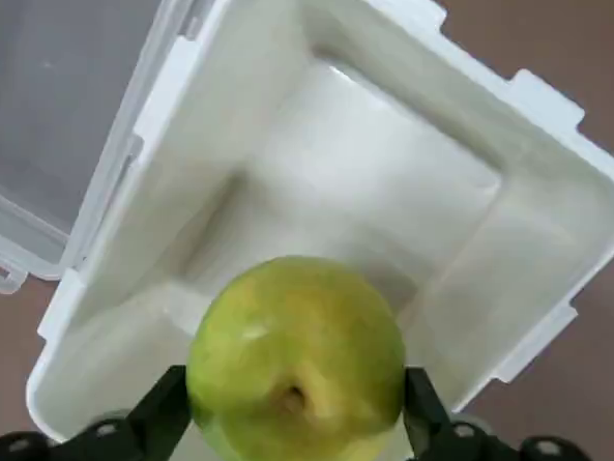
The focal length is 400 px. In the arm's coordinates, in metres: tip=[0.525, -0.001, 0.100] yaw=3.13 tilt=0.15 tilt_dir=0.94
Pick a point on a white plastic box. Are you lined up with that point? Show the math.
White plastic box: pixel (566, 200)
Spot straight below the gripper: (299, 376)
Error right in the picture ~ 0.101 m
Error up in the picture ~ 0.066 m
Picture right, in the arm's axes = (cos(yaw), sin(yaw)) = (cos(3.13), sin(3.13)) = (-1.000, 0.012)
Picture up, in the arm's axes = (-sin(yaw), cos(yaw)) = (-0.012, -1.000)
Move = error right * picture right + error up * picture up = 0.101 * (-1.000, 0.012) + 0.066 * (-0.012, -1.000) = (-0.102, -0.065) m
New position = tip + move = (0.525, -0.001) + (-0.102, -0.065) = (0.423, -0.066) m
Distance to move = sqrt((-0.102)**2 + (-0.065)**2) = 0.121 m
Lined up (within 0.02 m)? 0.121 >= 0.02, so no
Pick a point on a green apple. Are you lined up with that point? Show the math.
Green apple: pixel (294, 367)
Spot straight below the gripper: (299, 376)
Error right in the picture ~ 0.004 m
Error up in the picture ~ 0.023 m
Picture right, in the arm's axes = (cos(yaw), sin(yaw)) = (cos(3.13), sin(3.13)) = (-1.000, 0.012)
Picture up, in the arm's axes = (-sin(yaw), cos(yaw)) = (-0.012, -1.000)
Move = error right * picture right + error up * picture up = 0.004 * (-1.000, 0.012) + 0.023 * (-0.012, -1.000) = (-0.004, -0.023) m
New position = tip + move = (0.525, -0.001) + (-0.004, -0.023) = (0.521, -0.024) m
Distance to move = sqrt((-0.004)**2 + (-0.023)**2) = 0.023 m
Lined up (within 0.02 m)? 0.023 >= 0.02, so no
